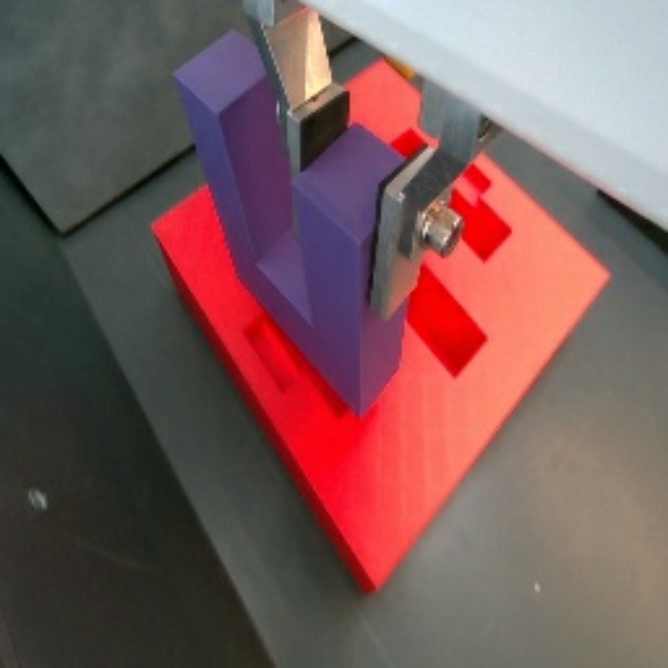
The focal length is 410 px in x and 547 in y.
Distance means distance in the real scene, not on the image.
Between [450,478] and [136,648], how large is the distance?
0.531ft

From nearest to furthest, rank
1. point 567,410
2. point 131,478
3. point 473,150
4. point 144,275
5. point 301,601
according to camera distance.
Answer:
point 473,150 → point 131,478 → point 301,601 → point 567,410 → point 144,275

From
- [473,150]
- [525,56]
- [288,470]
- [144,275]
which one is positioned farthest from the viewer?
[144,275]

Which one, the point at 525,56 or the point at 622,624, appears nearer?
the point at 525,56

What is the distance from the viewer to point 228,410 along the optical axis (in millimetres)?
293

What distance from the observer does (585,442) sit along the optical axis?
29.3 cm

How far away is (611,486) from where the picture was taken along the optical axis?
0.923 feet

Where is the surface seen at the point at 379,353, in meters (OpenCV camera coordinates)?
(0.023, 0.005, 0.178)

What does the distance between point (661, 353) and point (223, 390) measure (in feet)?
1.127

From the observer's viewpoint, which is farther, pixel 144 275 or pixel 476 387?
pixel 144 275

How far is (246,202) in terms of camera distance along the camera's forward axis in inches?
7.18

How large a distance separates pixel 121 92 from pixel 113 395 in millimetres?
207

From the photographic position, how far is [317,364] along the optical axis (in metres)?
0.208

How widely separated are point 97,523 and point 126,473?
0.045 metres

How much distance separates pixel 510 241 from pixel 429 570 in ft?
0.586

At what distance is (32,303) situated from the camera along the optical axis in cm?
24.9

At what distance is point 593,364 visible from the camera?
12.48 inches

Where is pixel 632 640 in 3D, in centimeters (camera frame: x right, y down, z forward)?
(18.6, 13.9, 24.7)

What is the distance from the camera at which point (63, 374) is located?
0.762 ft

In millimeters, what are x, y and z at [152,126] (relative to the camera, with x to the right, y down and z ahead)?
(-156, -142, 365)

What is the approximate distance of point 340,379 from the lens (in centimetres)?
19.6

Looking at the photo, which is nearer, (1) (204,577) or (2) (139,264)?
(1) (204,577)

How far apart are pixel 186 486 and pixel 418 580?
158 mm
